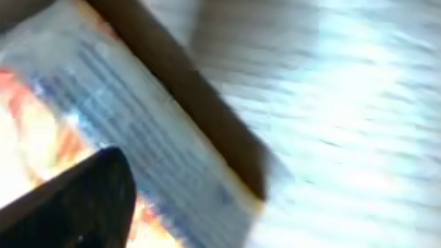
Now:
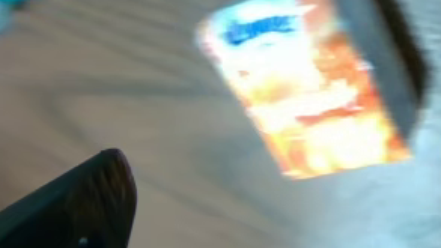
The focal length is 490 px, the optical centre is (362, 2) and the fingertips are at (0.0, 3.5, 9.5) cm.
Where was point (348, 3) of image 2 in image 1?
[76, 83]
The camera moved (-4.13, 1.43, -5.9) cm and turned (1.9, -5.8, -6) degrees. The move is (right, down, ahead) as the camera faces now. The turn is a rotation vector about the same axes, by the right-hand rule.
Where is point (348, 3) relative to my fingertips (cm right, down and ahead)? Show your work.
Match in image 1: (76, 83)
Lens distortion: small
Corrected for the turn = (76, 83) rotated by (-1.9, 5.8, 6) degrees = (130, 69)
Parallax in x = 130 − 348 = -218 px
Pixels from centre = 130 − 362 = -232 px
Depth = (focal length × move right − pixels from centre × move ahead) / parallax = (490 × (-4.13) − (-232) × (-5.9)) / (-218) = (-2023.7 − 1368.8) / (-218) = -3392.5 / (-218) = 15.6 cm
Right of the camera = (x − centre x) × depth / focal length = (348 − 362) × 15.6 / 490 = -0.4 cm
Down from the camera = (y − centre y) × depth / focal length = (3 − 2) × 15.6 / 490 = 0.0 cm
From the fingertips = (right, down, depth) − fingertips = (-0.4, 0.0, 15.6) − (0.0, 3.5, 9.5) = (-0.4, -3.5, 6.1) cm
Is that point where the fingertips would close? no
